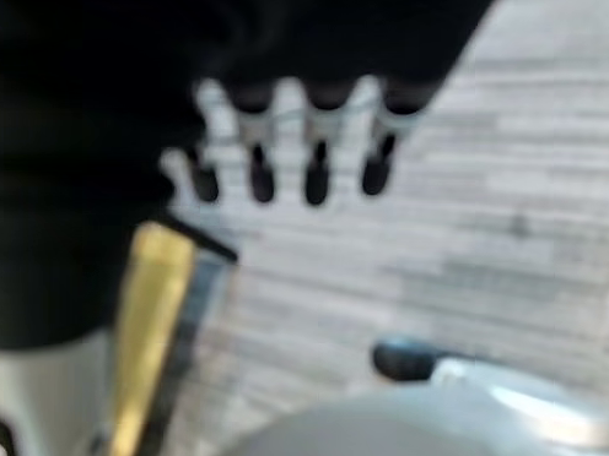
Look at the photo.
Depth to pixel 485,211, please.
63.7 cm
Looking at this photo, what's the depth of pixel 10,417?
10.4 cm
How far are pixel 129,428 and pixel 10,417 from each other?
60.4 cm
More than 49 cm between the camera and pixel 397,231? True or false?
true
